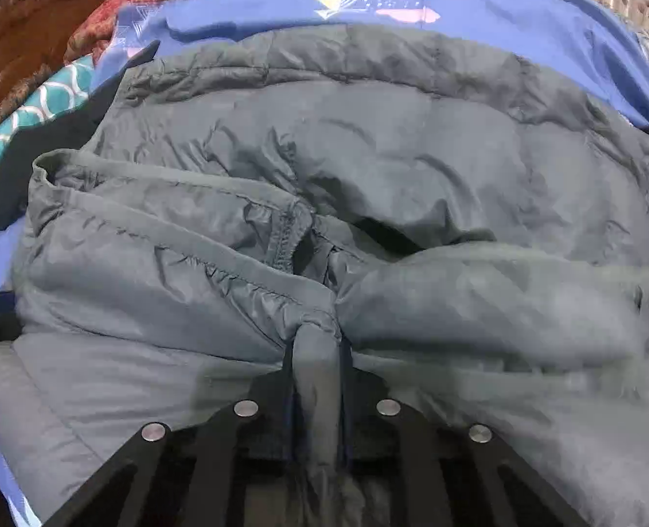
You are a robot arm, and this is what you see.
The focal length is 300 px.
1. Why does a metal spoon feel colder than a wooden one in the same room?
Metal conducts heat away from your hand faster than wood does.
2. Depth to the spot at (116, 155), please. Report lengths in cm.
14.2 centimetres.
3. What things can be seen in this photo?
A grey padded garment, other coloured fabrics, and a black gripper.
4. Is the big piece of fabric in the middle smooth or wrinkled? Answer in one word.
Wrinkled
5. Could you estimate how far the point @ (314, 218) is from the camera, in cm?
12.0 centimetres.
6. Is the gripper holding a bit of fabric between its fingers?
Yes, a fold of fabric is pinched between the gripper's fingers.
